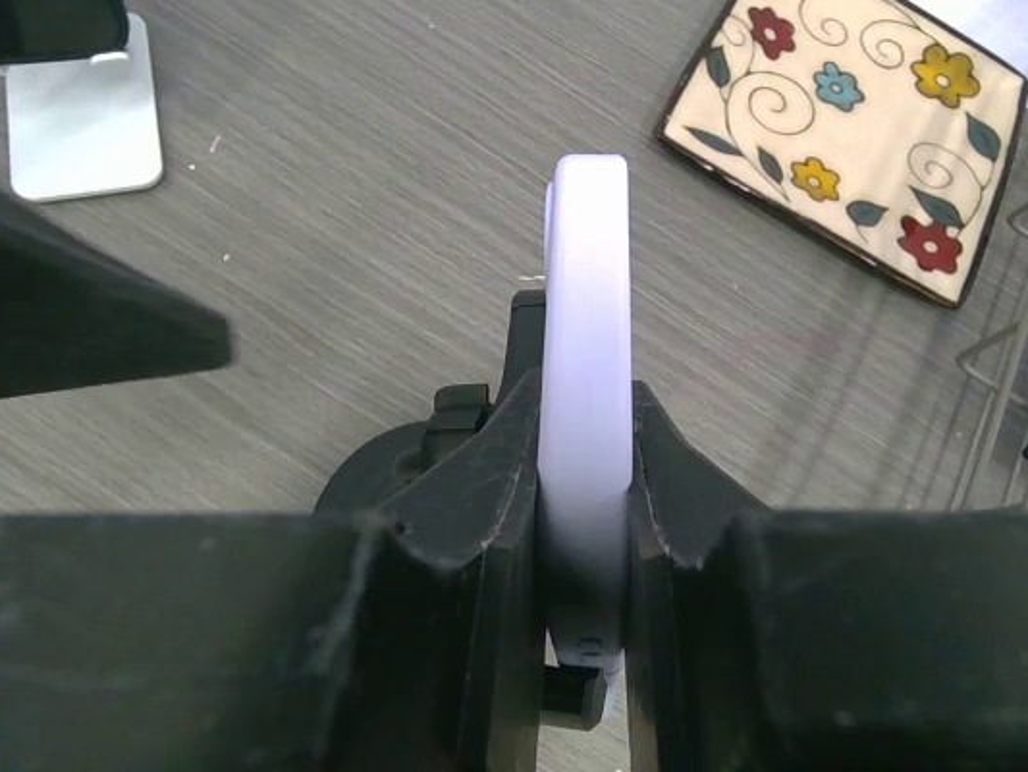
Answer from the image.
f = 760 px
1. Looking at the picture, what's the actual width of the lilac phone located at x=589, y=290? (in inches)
About 0.5 in.
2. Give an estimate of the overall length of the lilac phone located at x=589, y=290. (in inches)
About 3.1 in.
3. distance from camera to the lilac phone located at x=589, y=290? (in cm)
About 10.9 cm.
